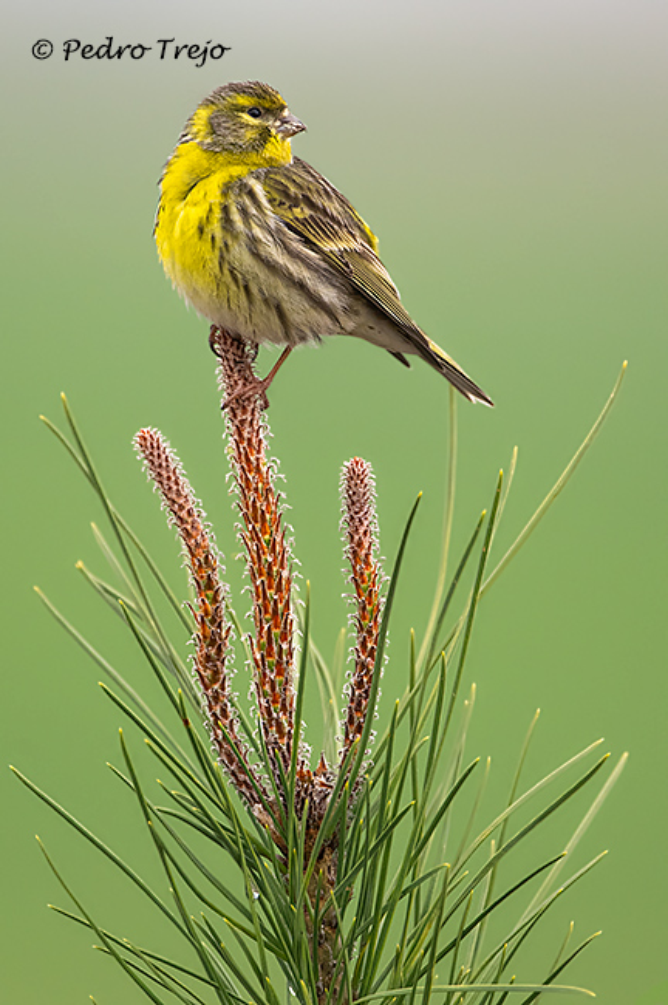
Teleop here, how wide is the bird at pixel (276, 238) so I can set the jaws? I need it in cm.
4.6 cm
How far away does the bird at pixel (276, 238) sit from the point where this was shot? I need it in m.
0.383 m
